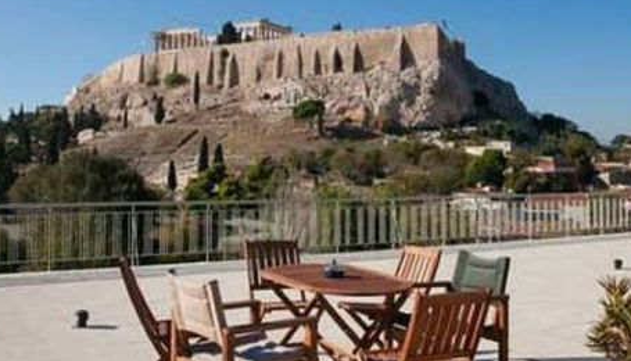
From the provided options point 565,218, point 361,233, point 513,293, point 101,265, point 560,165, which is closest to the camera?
point 513,293

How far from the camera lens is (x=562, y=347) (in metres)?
4.94

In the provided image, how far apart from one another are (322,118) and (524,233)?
2007 inches

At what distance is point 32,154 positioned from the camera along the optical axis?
48.5 m

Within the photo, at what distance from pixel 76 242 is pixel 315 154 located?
146ft

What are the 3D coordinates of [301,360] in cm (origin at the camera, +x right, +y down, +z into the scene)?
(-6, 79, 307)

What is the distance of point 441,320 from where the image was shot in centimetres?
298

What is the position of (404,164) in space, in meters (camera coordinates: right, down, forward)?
(6.20, -1.14, 48.52)

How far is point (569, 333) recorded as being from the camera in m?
5.37

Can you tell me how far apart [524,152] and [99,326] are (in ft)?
159

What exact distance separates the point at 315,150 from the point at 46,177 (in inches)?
1380

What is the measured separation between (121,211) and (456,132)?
177ft

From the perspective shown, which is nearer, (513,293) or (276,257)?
(276,257)

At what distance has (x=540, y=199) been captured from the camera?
39.0ft

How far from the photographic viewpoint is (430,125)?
2480 inches

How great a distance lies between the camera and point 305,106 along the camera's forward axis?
204ft

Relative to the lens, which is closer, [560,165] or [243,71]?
[560,165]

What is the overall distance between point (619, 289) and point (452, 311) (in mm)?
968

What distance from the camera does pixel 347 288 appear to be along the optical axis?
362 centimetres

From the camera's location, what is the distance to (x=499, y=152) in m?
45.8

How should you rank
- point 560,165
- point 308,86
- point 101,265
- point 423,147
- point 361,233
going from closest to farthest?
point 101,265 < point 361,233 < point 560,165 < point 423,147 < point 308,86

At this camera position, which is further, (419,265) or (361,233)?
(361,233)

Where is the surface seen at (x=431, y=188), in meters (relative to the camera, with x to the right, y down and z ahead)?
(5.30, 0.33, 31.68)
